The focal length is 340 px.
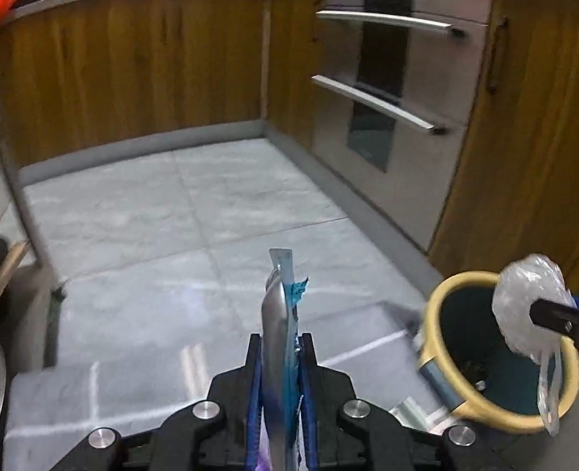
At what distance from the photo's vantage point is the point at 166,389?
32.2 cm

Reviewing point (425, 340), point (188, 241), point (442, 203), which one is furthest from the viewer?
point (188, 241)

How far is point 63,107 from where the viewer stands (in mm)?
1089

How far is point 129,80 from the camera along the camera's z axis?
3.822ft

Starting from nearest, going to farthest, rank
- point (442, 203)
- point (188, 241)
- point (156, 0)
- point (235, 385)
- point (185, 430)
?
point (185, 430) → point (235, 385) → point (442, 203) → point (188, 241) → point (156, 0)

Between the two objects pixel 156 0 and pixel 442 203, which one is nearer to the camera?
pixel 442 203

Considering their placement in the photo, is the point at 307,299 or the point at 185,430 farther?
the point at 307,299

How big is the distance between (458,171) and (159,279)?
0.720m

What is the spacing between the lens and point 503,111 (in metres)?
0.472

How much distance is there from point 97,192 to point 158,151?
377mm

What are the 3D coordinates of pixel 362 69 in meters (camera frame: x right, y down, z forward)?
(0.196, -0.442, 0.805)

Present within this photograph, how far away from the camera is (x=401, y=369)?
360 millimetres

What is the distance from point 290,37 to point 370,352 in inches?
45.33

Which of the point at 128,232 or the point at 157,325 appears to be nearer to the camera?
the point at 157,325

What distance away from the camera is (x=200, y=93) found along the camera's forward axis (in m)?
1.336

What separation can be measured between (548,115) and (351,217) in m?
0.698

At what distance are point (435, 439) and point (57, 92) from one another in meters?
1.518

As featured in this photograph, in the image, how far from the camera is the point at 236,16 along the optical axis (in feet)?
3.912

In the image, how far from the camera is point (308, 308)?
74.6 cm

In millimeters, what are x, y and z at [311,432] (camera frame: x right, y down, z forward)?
(5, 45, 68)

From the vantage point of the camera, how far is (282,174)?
128.6 centimetres

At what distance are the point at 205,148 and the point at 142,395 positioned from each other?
1310 mm

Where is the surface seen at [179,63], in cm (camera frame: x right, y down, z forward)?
(-44.5, -72.2, 121.6)
